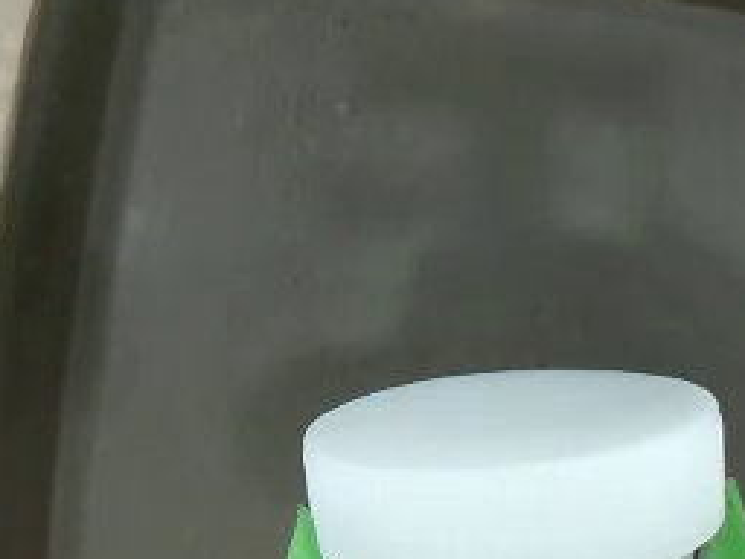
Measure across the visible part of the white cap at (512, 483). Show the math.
Real size ≈ 5.2 cm
Edges: (314, 503), (722, 463)
Size in pixels = √((722 − 314)² + (503 − 463)²) = 410 px
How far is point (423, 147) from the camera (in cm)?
29.1
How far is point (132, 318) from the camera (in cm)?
30.0
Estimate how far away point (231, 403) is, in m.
0.300
